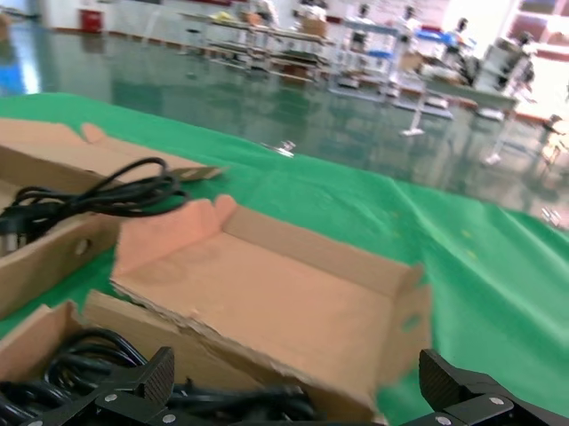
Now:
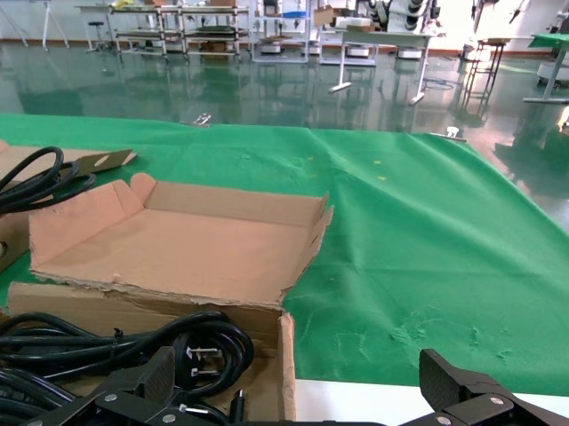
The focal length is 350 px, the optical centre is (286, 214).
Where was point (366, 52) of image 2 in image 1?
[444, 103]
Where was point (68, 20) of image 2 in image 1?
[169, 24]
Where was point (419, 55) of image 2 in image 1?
[500, 116]
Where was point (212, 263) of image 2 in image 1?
[292, 319]
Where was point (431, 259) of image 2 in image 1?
[533, 373]
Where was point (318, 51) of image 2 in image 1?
[395, 93]
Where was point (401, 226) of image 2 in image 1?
[495, 320]
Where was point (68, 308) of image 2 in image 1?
[139, 334]
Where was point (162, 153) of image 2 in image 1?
[243, 175]
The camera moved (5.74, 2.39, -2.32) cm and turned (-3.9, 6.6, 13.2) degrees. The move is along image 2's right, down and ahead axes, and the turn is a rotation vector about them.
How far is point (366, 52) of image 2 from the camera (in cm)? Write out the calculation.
Match in image 1: (444, 103)
Lens distortion: small
Without the rotation = (444, 103) rotated by (3.9, -6.6, -13.2) degrees = (370, 53)
Parallax in x = 370 - 366 = 4 px, too small to triangulate
Depth by eye ≈ 460.5 cm
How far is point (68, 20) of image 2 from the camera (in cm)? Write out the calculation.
Match in image 1: (169, 24)
Lens distortion: small
Without the rotation = (169, 24) rotated by (3.9, -6.6, -13.2) degrees = (69, 21)
Parallax in x = 69 - 68 = 1 px, too small to triangulate
Depth by eye ≈ 514.5 cm
